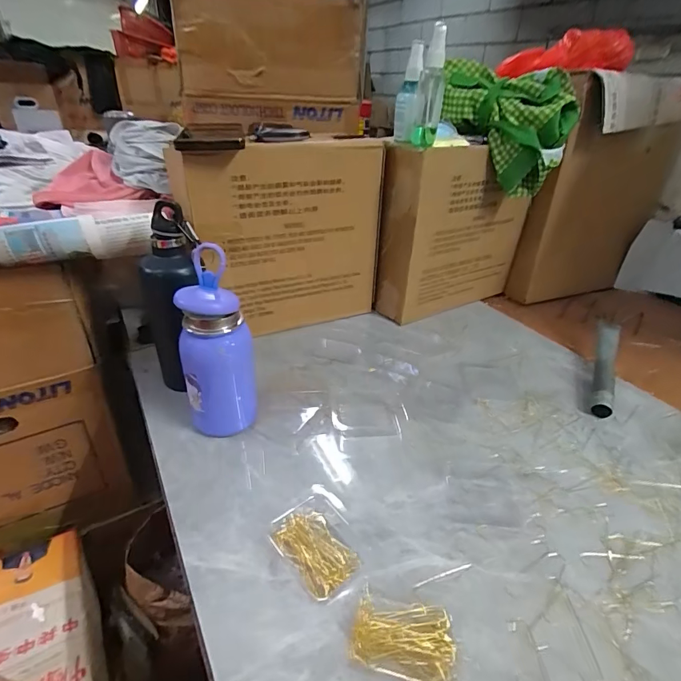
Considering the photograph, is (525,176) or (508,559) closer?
(508,559)

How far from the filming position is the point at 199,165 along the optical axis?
1.675ft

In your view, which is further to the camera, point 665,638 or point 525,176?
point 525,176

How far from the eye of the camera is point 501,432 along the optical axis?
1.602ft

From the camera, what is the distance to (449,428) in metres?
0.489

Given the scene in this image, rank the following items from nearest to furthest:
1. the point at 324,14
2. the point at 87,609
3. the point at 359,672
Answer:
the point at 359,672 → the point at 87,609 → the point at 324,14

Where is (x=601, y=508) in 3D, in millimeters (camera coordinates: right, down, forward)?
(257, 165, 401)

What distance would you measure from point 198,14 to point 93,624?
953 mm

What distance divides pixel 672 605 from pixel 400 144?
23.82 inches

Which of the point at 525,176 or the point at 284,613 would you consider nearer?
the point at 284,613

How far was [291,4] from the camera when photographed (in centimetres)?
62.4

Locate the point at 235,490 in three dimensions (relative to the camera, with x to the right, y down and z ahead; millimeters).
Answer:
(-103, 147, 401)

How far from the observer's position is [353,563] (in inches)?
12.90

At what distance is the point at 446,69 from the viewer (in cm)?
63.3

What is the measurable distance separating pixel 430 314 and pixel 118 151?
57.4cm

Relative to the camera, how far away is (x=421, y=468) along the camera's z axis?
1.429 ft

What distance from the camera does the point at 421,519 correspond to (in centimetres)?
38.2

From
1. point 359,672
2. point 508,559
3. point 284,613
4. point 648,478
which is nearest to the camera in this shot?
point 359,672

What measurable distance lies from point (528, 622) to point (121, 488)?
66.2 centimetres

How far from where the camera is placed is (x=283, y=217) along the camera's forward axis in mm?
585

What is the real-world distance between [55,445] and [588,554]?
69.5 centimetres

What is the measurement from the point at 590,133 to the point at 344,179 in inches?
16.93

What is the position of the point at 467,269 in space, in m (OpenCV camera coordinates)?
(0.226, -0.126, 0.728)
